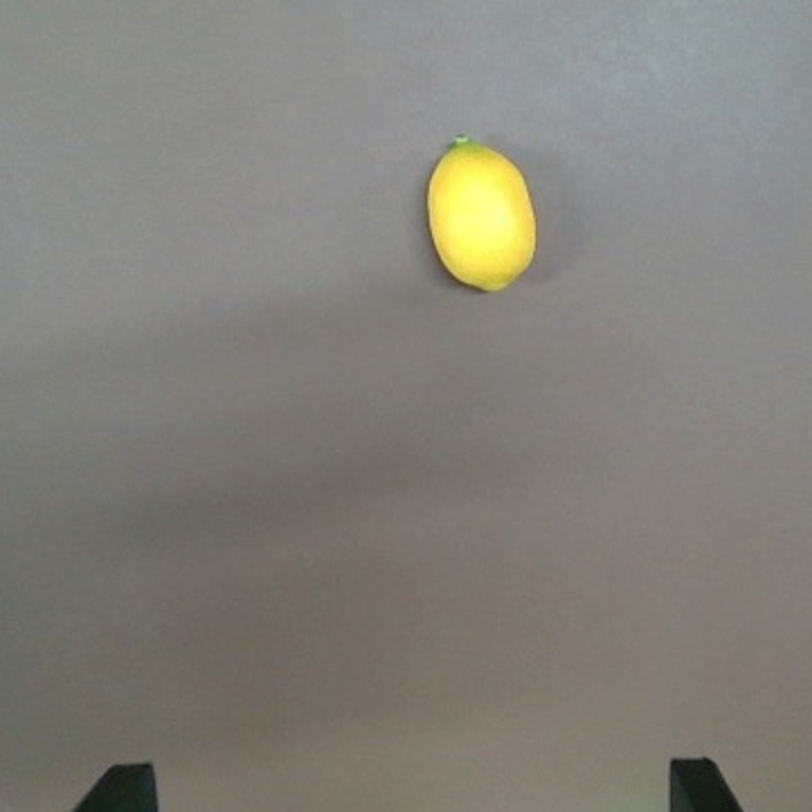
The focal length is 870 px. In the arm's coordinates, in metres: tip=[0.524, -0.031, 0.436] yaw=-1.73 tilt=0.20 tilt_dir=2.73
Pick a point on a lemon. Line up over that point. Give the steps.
Lemon: pixel (480, 205)
Going straight down, the gripper lands at: (482, 345)
Error right in the image ≈ 0.001 m
Error up in the image ≈ 0.090 m
Image right, in the arm's axes = (cos(yaw), sin(yaw)) = (cos(-1.73), sin(-1.73)) = (-0.159, -0.987)
Image up, in the arm's axes = (-sin(yaw), cos(yaw)) = (0.987, -0.159)
Move = error right × image right + error up × image up = 0.001 × (-0.159, -0.987) + 0.090 × (0.987, -0.159) = (0.089, -0.015) m
Goal = tip + move = (0.524, -0.031) + (0.089, -0.015) = (0.613, -0.046) m
Distance to move = √(0.089² + (-0.015)²) = 0.090 m
Lined up to begin with (within 0.02 m)? 0.090 ≥ 0.02, so no
